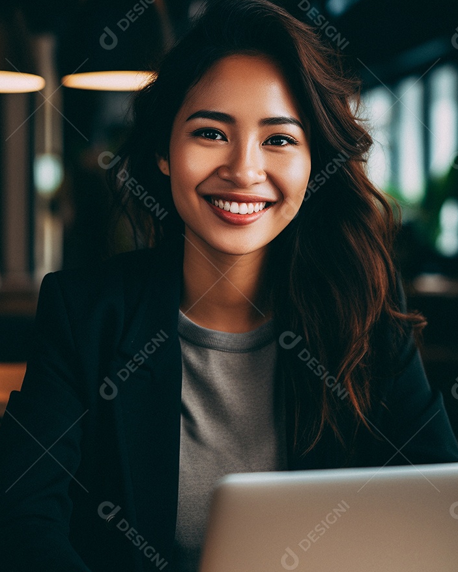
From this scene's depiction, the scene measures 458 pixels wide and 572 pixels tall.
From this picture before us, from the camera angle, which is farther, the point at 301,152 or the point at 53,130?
the point at 53,130

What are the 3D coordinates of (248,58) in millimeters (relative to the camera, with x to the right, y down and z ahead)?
(38, -445, 1446)

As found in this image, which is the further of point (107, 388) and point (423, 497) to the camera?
point (107, 388)

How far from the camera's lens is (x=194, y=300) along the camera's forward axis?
5.13 ft

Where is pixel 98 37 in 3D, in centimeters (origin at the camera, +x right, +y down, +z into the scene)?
(-44, -85, 251)

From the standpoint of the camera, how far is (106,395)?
1361 millimetres

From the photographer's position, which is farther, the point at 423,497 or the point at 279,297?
the point at 279,297

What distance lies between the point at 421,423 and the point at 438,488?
691 mm

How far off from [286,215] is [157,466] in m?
0.54

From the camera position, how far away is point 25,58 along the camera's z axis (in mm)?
2527

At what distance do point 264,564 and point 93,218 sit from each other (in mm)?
3831

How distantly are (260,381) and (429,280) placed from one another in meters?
4.70

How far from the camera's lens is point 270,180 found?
1424mm

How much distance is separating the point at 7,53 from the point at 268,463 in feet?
5.61

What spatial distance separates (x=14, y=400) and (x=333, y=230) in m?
0.76

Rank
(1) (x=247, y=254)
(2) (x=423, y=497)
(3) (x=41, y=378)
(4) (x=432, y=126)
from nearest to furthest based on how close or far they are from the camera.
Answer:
(2) (x=423, y=497) < (3) (x=41, y=378) < (1) (x=247, y=254) < (4) (x=432, y=126)

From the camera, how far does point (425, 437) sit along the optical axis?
1396 mm

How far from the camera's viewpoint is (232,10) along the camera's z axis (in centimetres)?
147

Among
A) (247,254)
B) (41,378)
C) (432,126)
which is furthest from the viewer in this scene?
(432,126)

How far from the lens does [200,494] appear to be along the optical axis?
1.39m

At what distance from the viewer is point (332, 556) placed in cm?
74

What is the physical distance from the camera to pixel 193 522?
4.52 feet

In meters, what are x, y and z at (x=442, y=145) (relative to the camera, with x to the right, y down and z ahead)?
(2.21, -1.46, 7.67)
